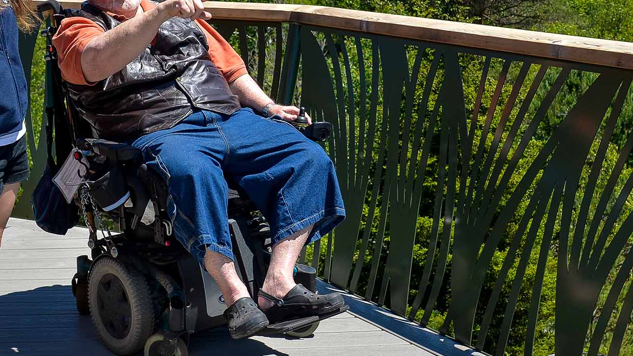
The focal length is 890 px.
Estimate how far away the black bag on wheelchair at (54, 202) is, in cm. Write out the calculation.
Endpoints: (43, 173), (76, 224)
Real size: about 19.4 cm
Apparent size = sqrt((76 - 43)^2 + (224 - 173)^2) = 61 px
Depth = focal length * real size / apparent size = 890 * 19.4 / 61 = 283.0 cm
